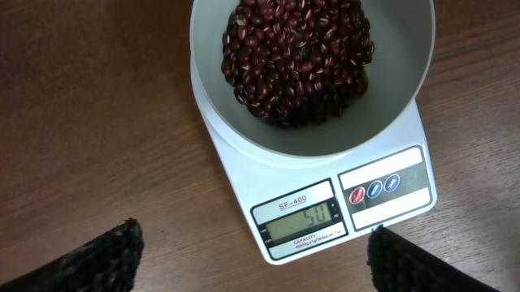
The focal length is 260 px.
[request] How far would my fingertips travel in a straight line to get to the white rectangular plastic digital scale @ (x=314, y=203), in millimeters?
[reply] 124
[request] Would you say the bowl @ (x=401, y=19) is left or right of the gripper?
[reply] right
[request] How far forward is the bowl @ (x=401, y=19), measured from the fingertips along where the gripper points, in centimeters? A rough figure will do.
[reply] 9
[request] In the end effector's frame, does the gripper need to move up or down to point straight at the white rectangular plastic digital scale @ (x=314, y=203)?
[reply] down
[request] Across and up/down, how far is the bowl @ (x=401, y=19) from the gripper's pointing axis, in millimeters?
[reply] 77 to the right, 72 up
